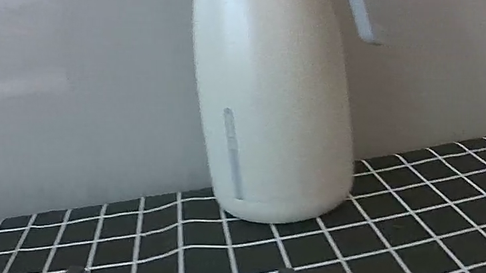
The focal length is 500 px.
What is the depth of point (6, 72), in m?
0.51
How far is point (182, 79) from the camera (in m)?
0.51
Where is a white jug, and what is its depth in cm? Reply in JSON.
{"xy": [266, 31], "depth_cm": 36.6}
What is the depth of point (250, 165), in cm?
40.0
